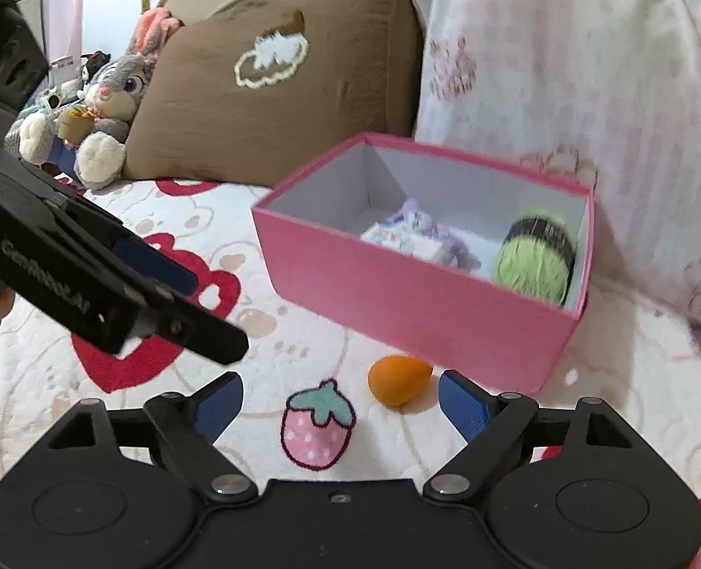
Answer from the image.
**Question:** Give me the range from the camera to the spot at pixel column 245, row 277. Measure in cm. Roughly is fine. Use a full sentence.
**Answer:** The camera is separated from the spot at pixel column 245, row 277 by 42 centimetres.

**Question:** How far apart, point to point, are the spot at pixel column 492, row 246 and the spot at pixel column 295, row 4, in cm? Roughly is fine. Use a full sentence.
**Answer:** The actual distance between the spot at pixel column 492, row 246 and the spot at pixel column 295, row 4 is close to 44 centimetres.

**Question:** How much distance separates the camera from the spot at pixel column 46, row 399, in cm? Roughly is fine. Use a full sentence.
**Answer:** The camera is separated from the spot at pixel column 46, row 399 by 28 centimetres.

**Question:** Work out how far the spot at pixel column 245, row 277 is from the spot at pixel column 46, row 399. Measure in cm. Roughly is fine. Use a full sentence.
**Answer:** The 3D distance between the spot at pixel column 245, row 277 and the spot at pixel column 46, row 399 comes to 27 centimetres.

**Question:** Along the viewing direction, how far away is the spot at pixel column 317, row 133, in cm? Roughly is fine. Use a full sentence.
**Answer:** From where the picture was taken, the spot at pixel column 317, row 133 is about 46 centimetres away.

**Question:** Depth estimate for the spot at pixel column 270, row 158, please. Measure in cm. Roughly is fine. Use a full sentence.
**Answer:** From the lens, the spot at pixel column 270, row 158 is about 51 centimetres away.

